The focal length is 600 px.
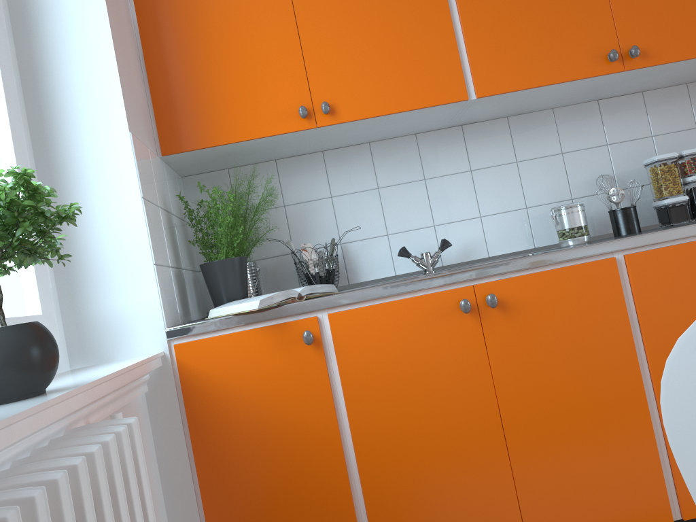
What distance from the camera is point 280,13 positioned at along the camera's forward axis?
2013 millimetres

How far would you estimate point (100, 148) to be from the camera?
5.42 ft

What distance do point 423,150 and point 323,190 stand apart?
0.43 metres

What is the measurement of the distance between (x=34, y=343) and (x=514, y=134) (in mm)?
1955

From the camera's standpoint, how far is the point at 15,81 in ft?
5.11

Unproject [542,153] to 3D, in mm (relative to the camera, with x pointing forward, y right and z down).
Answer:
(2387, 840, -400)

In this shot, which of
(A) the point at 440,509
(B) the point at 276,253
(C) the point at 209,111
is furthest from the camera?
(B) the point at 276,253

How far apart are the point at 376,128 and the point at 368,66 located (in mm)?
232

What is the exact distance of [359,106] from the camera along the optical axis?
200 cm

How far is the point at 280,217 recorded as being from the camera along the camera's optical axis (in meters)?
2.33

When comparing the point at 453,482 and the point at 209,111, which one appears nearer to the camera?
the point at 453,482

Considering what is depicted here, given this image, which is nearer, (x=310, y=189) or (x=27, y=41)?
(x=27, y=41)

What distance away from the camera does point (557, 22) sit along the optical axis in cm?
205

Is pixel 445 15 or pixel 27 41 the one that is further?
pixel 445 15

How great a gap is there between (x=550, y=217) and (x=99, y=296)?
1.69 m

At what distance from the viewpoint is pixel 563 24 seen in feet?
6.72

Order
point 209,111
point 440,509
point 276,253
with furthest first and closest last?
point 276,253
point 209,111
point 440,509

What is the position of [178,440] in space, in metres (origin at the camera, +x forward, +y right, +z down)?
(1.61, -0.41, 0.50)

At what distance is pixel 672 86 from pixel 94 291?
2.30m

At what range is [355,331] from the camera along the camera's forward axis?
5.41 feet

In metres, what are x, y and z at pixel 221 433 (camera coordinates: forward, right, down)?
(1.62, -0.29, 0.48)

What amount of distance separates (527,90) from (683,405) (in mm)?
1900

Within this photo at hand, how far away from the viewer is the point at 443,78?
2021 millimetres
